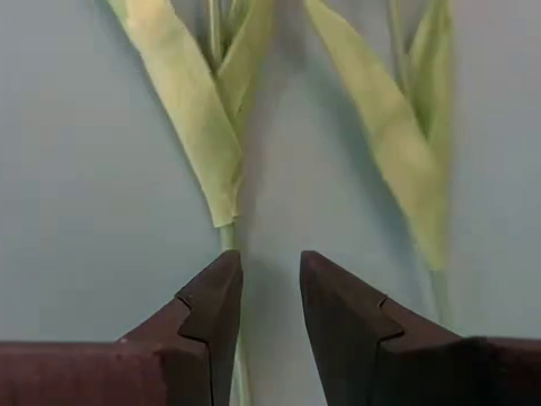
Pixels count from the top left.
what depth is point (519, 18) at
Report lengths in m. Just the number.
0.164
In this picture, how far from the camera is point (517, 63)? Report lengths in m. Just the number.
0.163
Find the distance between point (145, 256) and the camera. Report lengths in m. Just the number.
0.099
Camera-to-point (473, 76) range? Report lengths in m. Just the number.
0.152
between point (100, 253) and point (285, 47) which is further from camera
point (285, 47)
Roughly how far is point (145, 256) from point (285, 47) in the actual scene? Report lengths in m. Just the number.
0.076
